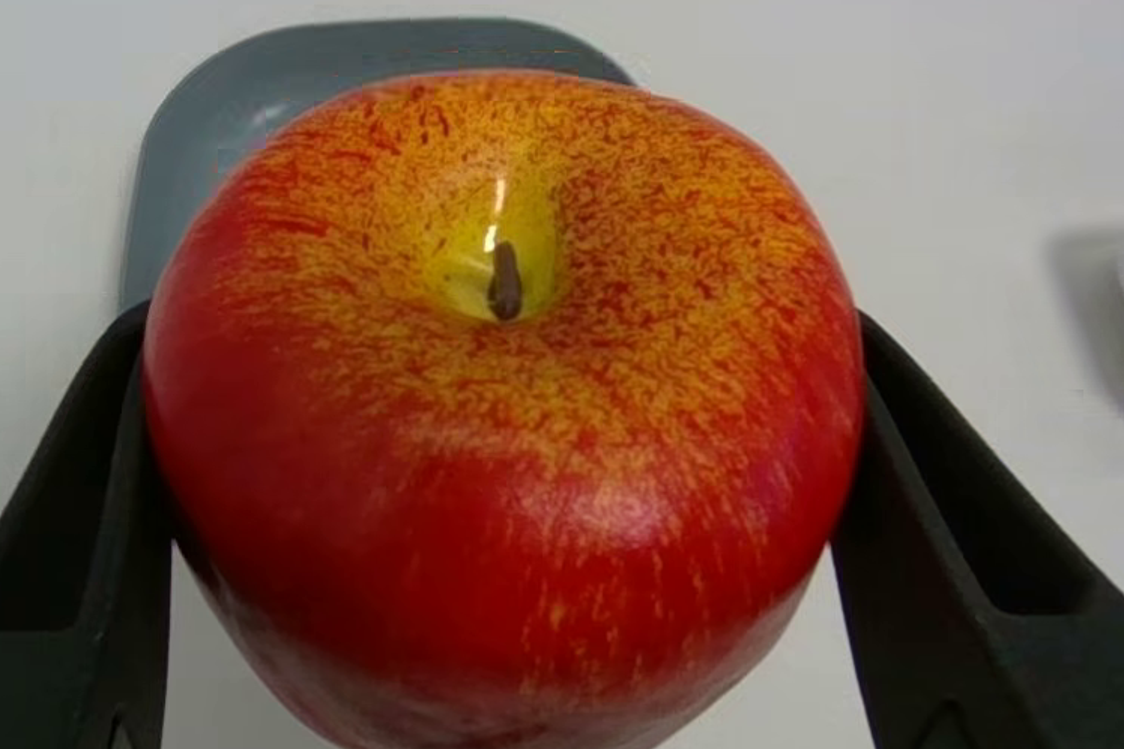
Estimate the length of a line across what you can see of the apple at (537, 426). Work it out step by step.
Real size ≈ 6.6 cm
Endpoints: (148, 426), (860, 426)
Apparent size = 860 - 148 = 712 px
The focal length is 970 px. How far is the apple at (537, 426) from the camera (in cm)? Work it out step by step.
Distance from the camera = focal length × real size / apparent size = 970 × 6.6 / 712 = 9.0 cm
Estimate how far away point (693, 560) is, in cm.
7.5
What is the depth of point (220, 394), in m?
0.085
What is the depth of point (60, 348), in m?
0.254
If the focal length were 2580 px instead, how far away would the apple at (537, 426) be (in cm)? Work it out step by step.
Distance from the camera = focal length × real size / apparent size = 2580 × 6.6 / 712 = 23.9 cm
